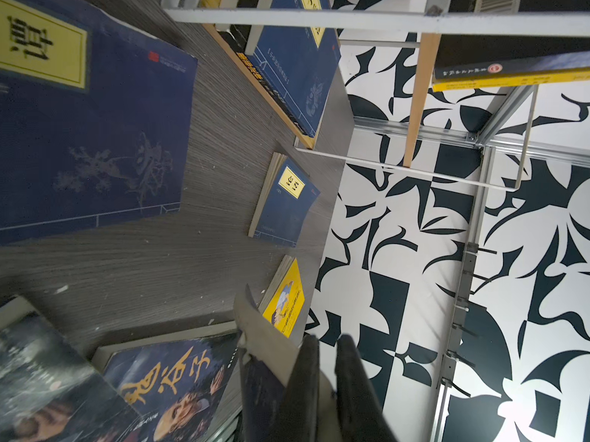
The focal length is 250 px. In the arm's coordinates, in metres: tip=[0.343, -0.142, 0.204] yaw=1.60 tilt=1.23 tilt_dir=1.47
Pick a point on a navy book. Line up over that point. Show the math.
Navy book: at (73, 90)
Where the gripper would land: (17, 239)
Error right in the image ≈ 0.056 m
Error up in the image ≈ 0.064 m
Image right, in the arm's axes = (cos(yaw), sin(yaw)) = (cos(1.60), sin(1.60)) = (-0.029, 1.000)
Image up, in the arm's axes = (-sin(yaw), cos(yaw)) = (-1.000, -0.029)
Move = error right * image right + error up * image up = 0.056 * (-0.029, 1.000) + 0.064 * (-1.000, -0.029) = (-0.066, 0.054) m
Target = tip + move = (0.343, -0.142) + (-0.066, 0.054) = (0.277, -0.088) m
Length of the move = sqrt((-0.066)^2 + 0.054^2) = 0.085 m
Lined up before moving (within 0.02 m)? 0.085 >= 0.02, so no
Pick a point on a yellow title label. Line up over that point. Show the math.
Yellow title label: at (290, 181)
Where the gripper would land: (17, 239)
Error right in the image ≈ 0.302 m
Error up in the image ≈ -0.118 m (measured parallel to the ground, though from here the point appears above the landing spot)
Image right, in the arm's axes = (cos(yaw), sin(yaw)) = (cos(1.60), sin(1.60)) = (-0.029, 1.000)
Image up, in the arm's axes = (-sin(yaw), cos(yaw)) = (-1.000, -0.029)
Move = error right * image right + error up * image up = 0.302 * (-0.029, 1.000) + (-0.118) * (-1.000, -0.029) = (0.109, 0.305) m
Target = tip + move = (0.343, -0.142) + (0.109, 0.305) = (0.452, 0.163) m
Length of the move = sqrt(0.109^2 + 0.305^2) = 0.324 m
Lined up before moving (within 0.02 m)? 0.324 >= 0.02, so no
